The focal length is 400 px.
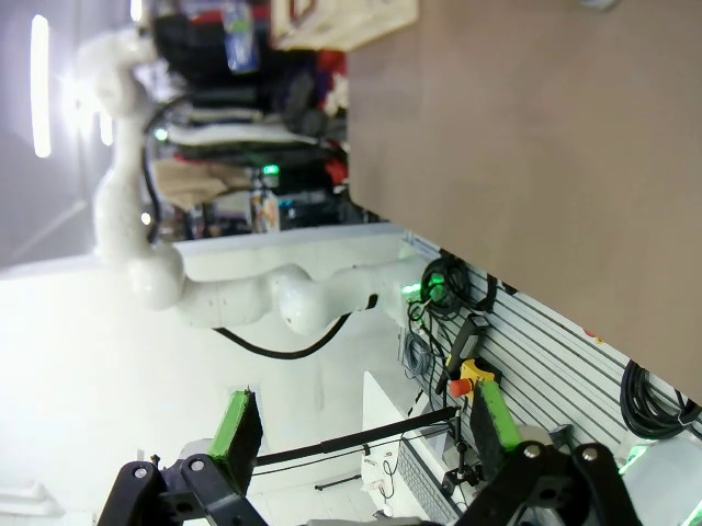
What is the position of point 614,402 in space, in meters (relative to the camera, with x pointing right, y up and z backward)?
(0.383, -0.194, -0.485)

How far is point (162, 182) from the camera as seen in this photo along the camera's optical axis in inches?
58.09

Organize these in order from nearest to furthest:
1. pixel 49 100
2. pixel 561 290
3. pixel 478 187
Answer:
pixel 561 290 → pixel 478 187 → pixel 49 100

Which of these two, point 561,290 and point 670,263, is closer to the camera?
point 670,263

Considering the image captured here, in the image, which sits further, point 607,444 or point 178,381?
point 178,381

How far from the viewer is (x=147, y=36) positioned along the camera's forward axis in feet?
1.892

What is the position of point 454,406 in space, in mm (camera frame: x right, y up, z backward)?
(211, -290, -812)

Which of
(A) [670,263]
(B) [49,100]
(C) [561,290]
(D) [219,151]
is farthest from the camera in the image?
(B) [49,100]

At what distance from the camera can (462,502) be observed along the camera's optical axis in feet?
2.367

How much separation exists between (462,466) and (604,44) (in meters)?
0.761

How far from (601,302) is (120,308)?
1610 millimetres

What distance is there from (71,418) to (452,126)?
6.511ft

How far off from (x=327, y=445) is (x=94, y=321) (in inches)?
50.50

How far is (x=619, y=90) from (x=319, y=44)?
661 millimetres

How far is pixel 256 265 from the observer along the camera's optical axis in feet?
4.933

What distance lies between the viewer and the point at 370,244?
162.0 cm

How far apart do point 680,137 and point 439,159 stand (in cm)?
41.7

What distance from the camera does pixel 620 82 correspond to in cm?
31.0

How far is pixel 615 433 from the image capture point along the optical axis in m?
0.480

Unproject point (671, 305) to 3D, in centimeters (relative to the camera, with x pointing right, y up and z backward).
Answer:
(30.1, -3.2, -29.8)

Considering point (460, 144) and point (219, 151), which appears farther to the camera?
point (219, 151)

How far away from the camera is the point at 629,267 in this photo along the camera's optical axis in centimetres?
34.4

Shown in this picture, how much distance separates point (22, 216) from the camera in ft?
5.509
